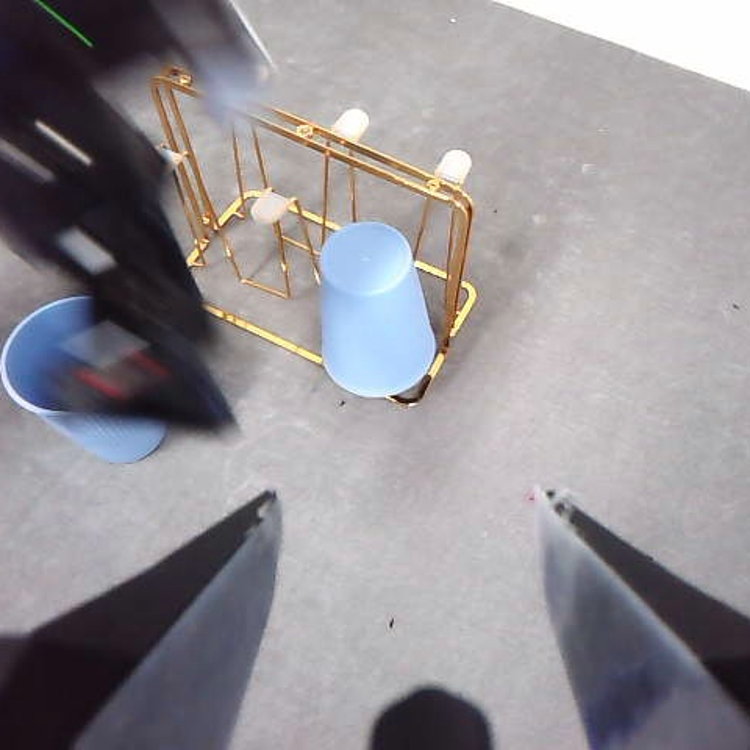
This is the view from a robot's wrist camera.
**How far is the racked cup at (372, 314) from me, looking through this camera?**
About 41.8cm from the camera.

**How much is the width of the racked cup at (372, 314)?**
That'd be about 6.8cm.

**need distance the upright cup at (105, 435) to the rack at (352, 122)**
~26.8cm

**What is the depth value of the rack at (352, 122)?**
49.6cm or so.

